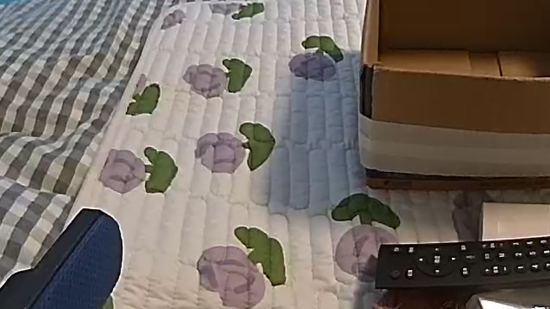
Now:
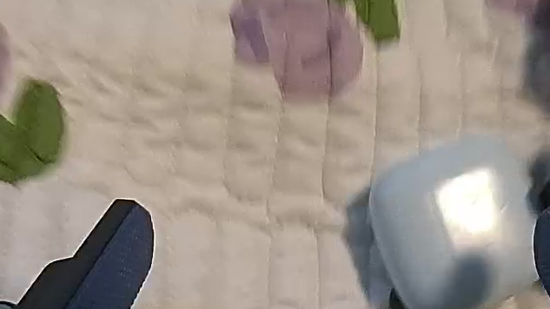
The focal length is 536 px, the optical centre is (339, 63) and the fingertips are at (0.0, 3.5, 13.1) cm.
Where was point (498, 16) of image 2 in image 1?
[341, 273]
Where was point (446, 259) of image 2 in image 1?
out of view
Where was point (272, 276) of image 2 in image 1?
out of view
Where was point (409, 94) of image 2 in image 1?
out of view
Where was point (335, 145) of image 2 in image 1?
out of view
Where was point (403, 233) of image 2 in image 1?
out of view
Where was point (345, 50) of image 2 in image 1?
[256, 287]
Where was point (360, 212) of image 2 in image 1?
out of view
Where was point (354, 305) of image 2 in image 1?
out of view
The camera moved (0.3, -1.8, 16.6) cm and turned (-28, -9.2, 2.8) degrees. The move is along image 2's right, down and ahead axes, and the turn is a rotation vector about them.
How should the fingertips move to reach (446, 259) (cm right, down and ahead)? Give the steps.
Match in image 1: out of view, so can't triangulate
Estimated depth ~ 13.3 cm
Right of the camera ~ 2.8 cm
Down from the camera ~ 5.2 cm
From the fingertips = (right, down, depth) - fingertips = (2.8, 5.2, 13.3) - (0.0, 3.5, 13.1) = (2.8, 1.7, 0.2) cm
Would closing now pinch that exact spot? maybe
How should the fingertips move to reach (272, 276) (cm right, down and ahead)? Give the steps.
Match in image 1: out of view, so can't triangulate
Estimated depth ~ 14.2 cm
Right of the camera ~ -1.9 cm
Down from the camera ~ 6.0 cm
From the fingertips = (right, down, depth) - fingertips = (-1.9, 6.0, 14.2) - (0.0, 3.5, 13.1) = (-1.9, 2.5, 1.1) cm
Would closing now pinch that exact spot? no
